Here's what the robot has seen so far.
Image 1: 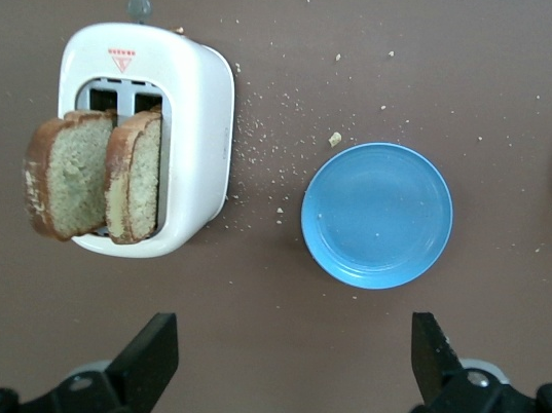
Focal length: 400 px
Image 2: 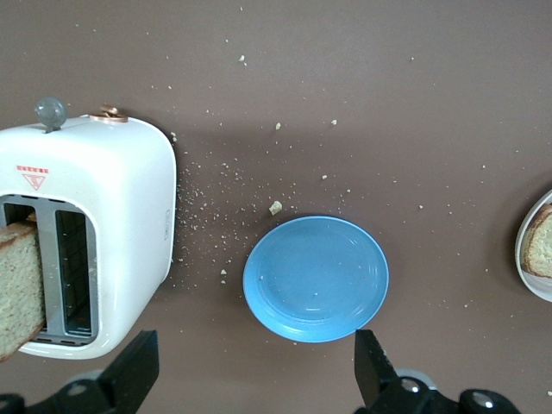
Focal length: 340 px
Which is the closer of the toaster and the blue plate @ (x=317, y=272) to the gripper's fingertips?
toaster
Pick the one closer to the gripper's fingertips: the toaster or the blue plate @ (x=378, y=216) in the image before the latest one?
toaster
